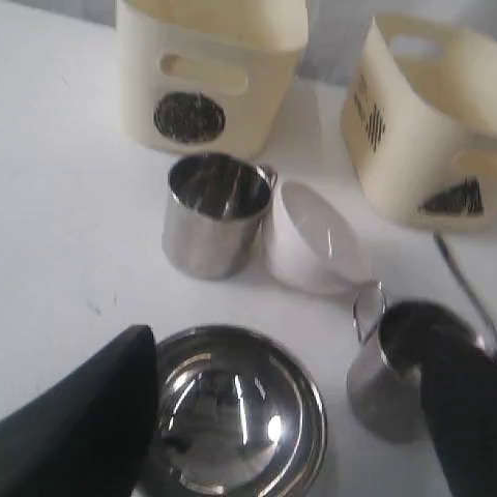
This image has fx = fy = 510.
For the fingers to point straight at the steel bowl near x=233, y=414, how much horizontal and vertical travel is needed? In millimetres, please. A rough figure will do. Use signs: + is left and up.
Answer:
[+33, -143]
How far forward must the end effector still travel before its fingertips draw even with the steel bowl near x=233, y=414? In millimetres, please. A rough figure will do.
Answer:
148
